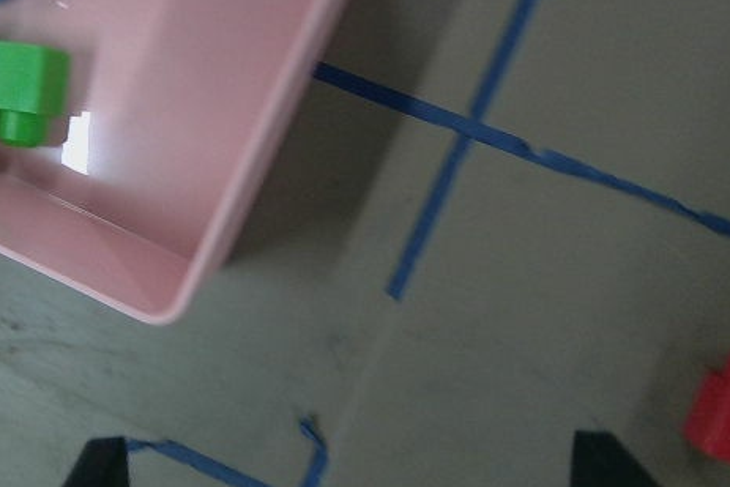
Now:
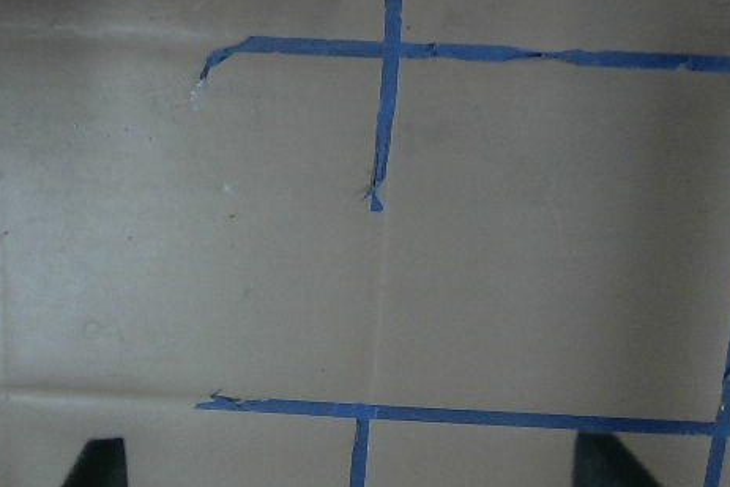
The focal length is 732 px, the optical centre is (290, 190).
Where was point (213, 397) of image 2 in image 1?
out of view
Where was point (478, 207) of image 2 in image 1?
out of view
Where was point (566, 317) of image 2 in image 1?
out of view
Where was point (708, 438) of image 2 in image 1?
out of view
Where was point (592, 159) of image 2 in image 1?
out of view
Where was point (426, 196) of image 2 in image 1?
out of view
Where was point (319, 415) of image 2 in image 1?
out of view
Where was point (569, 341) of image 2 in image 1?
out of view
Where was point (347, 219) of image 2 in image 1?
out of view
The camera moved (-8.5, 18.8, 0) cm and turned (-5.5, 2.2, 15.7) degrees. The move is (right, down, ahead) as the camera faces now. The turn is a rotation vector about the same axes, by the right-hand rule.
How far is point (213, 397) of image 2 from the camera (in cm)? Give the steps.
In image 1: out of view, so can't triangulate
Depth by eye ≈ 49.1 cm
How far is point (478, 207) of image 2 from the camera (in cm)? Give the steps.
In image 1: out of view, so can't triangulate
Depth by eye ≈ 46.1 cm
